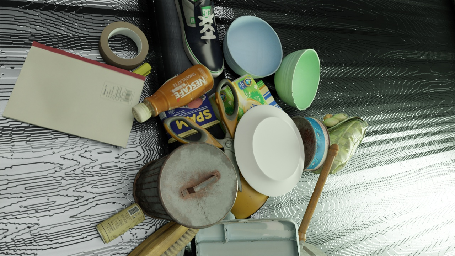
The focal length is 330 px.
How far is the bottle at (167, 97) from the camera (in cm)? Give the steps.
Opposite edges: (134, 117), (210, 72)
Real size ≈ 16.8 cm
Size in pixels = √((210 − 134)² + (117 − 72)²) = 88 px
Distance from the camera = focal length × real size ÷ size in pixels = 330 × 16.8 ÷ 88 = 63.0 cm
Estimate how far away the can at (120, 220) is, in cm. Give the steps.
Opposite edges: (99, 235), (141, 209)
Real size ≈ 8.9 cm
Size in pixels = √((141 − 99)² + (235 − 209)²) = 49 px
Distance from the camera = focal length × real size ÷ size in pixels = 330 × 8.9 ÷ 49 = 59.9 cm
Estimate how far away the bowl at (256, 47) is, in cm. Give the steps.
Opposite edges: (253, 16), (253, 78)
Real size ≈ 14.9 cm
Size in pixels = 78 − 16 = 62 px
Distance from the camera = focal length × real size ÷ size in pixels = 330 × 14.9 ÷ 62 = 79.3 cm
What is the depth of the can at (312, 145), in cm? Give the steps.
Opposite edges: (302, 116), (314, 170)
Real size ≈ 13.1 cm
Size in pixels = √((314 − 302)² + (170 − 116)²) = 55 px
Distance from the camera = focal length × real size ÷ size in pixels = 330 × 13.1 ÷ 55 = 78.6 cm
